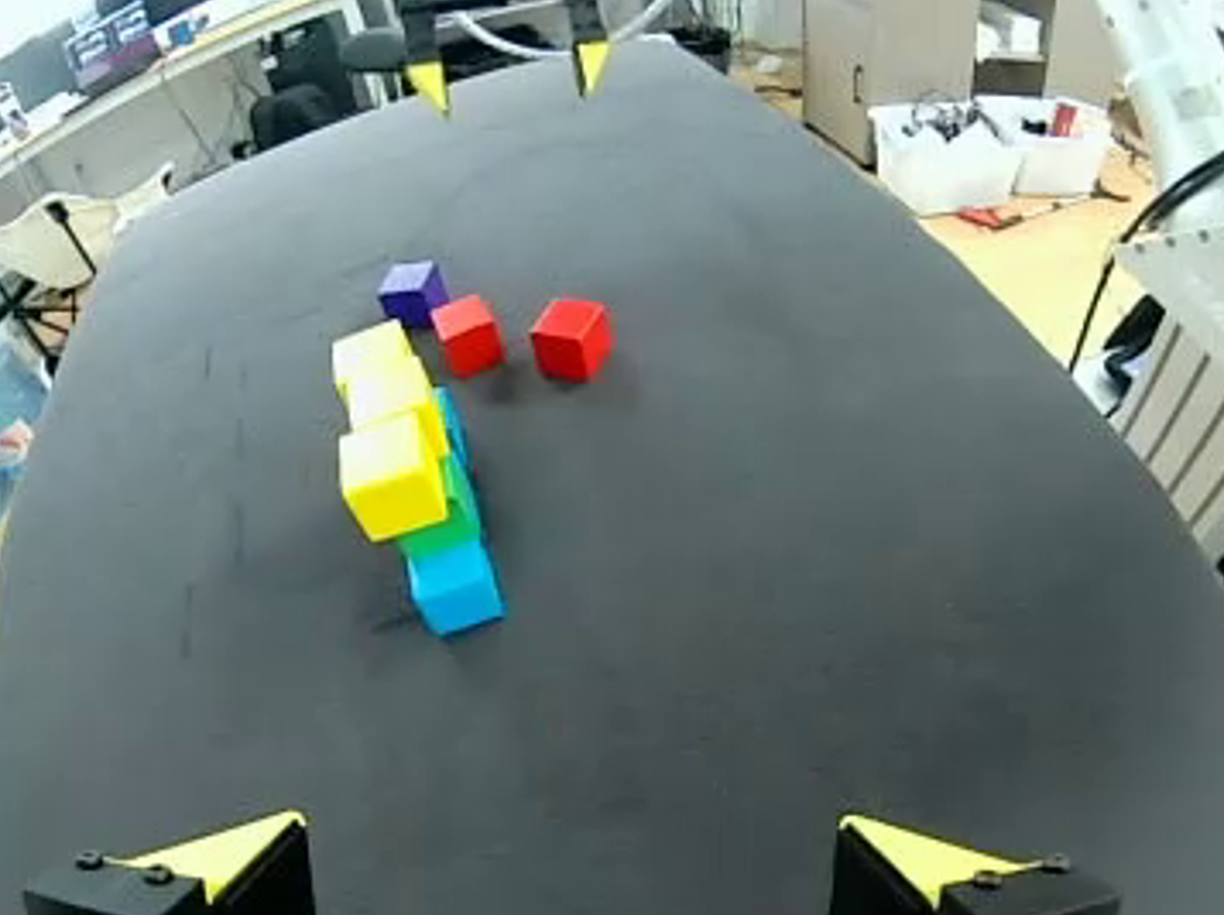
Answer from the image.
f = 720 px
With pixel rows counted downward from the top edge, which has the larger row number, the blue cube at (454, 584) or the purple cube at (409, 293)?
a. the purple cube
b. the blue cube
b.
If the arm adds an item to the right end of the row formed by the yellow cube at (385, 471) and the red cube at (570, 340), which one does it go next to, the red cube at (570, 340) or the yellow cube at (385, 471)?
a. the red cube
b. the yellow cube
a.
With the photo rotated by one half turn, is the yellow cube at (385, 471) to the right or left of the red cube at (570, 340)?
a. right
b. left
a.
